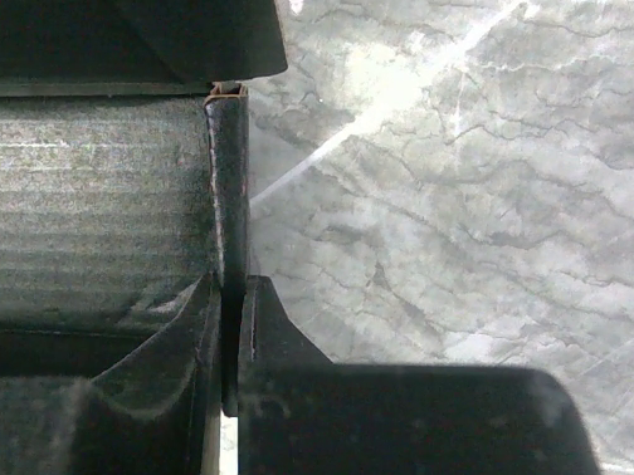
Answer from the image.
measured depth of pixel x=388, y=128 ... 142 millimeters
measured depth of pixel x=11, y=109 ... 139 millimeters
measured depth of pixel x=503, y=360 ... 159 millimeters
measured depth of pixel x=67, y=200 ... 146 millimeters
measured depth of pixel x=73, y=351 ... 155 millimeters
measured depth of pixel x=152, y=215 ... 147 millimeters
